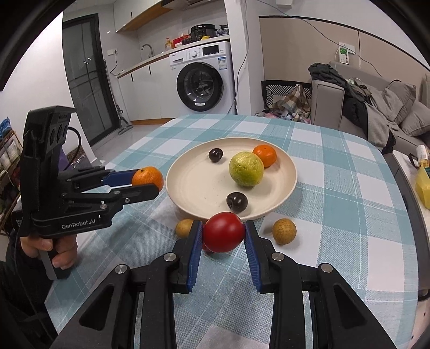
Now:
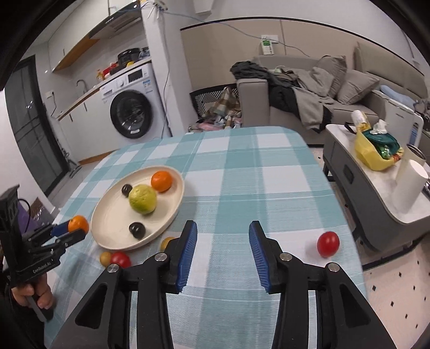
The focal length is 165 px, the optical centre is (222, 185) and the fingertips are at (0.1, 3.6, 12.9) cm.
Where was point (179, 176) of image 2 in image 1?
[288, 156]
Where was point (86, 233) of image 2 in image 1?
[159, 192]
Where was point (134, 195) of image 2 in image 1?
[242, 161]
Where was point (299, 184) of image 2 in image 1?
[386, 198]
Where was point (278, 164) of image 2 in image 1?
[368, 175]
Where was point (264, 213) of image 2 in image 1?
[363, 216]
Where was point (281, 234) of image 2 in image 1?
[376, 239]
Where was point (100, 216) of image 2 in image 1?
[176, 176]
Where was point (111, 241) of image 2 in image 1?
[192, 207]
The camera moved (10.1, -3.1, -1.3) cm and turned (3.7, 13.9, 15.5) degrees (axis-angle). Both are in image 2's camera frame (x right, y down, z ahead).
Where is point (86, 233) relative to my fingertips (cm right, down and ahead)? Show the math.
Same point in image 1: (159, 192)
Lens distortion: too large to triangulate
Estimated depth ~ 17.7 cm
Right of the camera ~ -20.4 cm
Down from the camera ~ 7.2 cm
Offset = (right, down, depth) - fingertips = (-20.4, 7.2, 17.7) - (0.1, 3.6, 12.9) = (-20.5, 3.6, 4.8) cm
Is that point where the fingertips would close? no
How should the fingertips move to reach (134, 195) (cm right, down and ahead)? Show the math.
Same point in image 1: (242, 161)
Lens distortion: too large to triangulate
Estimated depth ~ 22.4 cm
Right of the camera ~ -13.2 cm
Down from the camera ~ 1.5 cm
Offset = (right, down, depth) - fingertips = (-13.2, 1.5, 22.4) - (0.1, 3.6, 12.9) = (-13.3, -2.1, 9.5) cm
Is that point where the fingertips would close? no
